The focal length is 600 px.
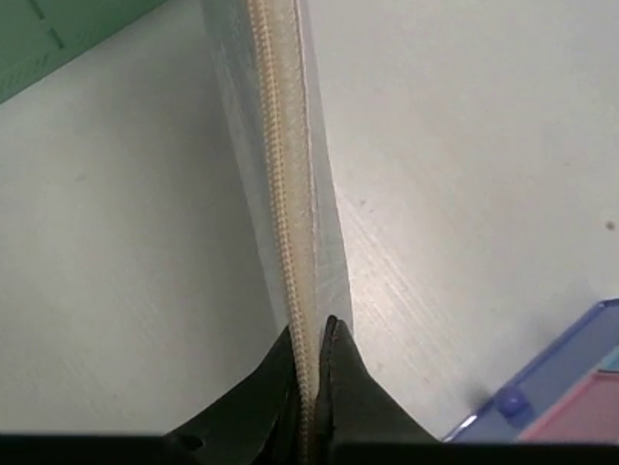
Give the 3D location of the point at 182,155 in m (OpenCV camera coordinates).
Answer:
(-0.085, -0.051, 0.412)

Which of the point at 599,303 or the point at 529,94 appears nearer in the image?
the point at 599,303

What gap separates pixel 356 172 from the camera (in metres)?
0.422

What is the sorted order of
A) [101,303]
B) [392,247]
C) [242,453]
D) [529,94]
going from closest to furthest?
[242,453]
[101,303]
[392,247]
[529,94]

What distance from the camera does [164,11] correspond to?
0.431m

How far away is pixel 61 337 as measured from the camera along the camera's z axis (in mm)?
383

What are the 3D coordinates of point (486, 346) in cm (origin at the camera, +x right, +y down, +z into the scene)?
(12.4, 8.0, 40.8)

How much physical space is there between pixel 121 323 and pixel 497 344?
0.833 ft

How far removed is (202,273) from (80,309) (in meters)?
0.080

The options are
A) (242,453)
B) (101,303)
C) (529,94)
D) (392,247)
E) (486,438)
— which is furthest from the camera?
(529,94)

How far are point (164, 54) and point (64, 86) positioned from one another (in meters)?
0.069

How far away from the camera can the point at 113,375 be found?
381mm

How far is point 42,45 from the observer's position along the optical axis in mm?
388

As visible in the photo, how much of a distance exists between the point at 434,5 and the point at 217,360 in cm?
30.2

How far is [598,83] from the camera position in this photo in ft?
1.490

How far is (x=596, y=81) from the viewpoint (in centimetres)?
45.4

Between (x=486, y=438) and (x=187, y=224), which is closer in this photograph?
(x=486, y=438)

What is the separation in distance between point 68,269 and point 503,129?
0.318 metres

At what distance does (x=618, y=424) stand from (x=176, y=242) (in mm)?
280

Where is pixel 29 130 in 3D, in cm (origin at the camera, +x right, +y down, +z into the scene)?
(-18.4, -6.6, 40.8)

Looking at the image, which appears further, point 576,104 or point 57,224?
point 576,104

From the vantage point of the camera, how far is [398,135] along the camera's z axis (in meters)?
0.430

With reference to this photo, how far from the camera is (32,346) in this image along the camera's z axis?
1.248ft
